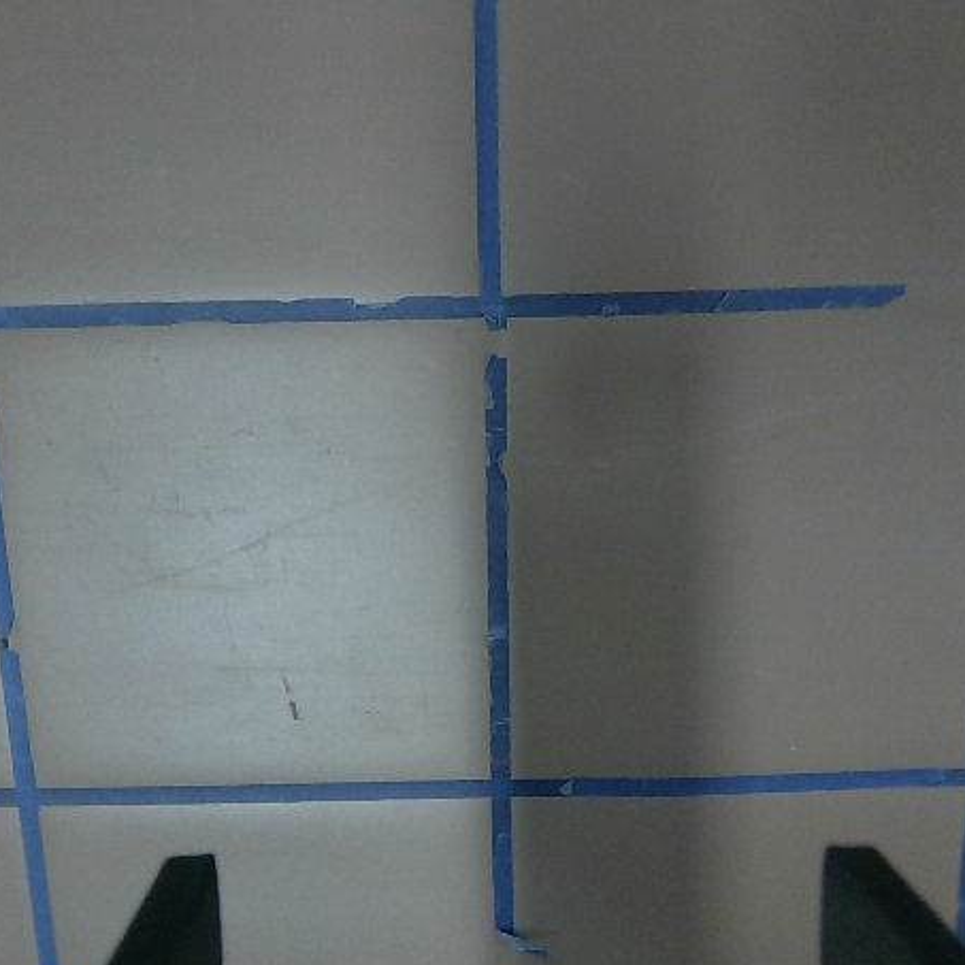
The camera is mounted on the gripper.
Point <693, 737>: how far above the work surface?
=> around 0.000m
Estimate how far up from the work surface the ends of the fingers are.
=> around 0.316m
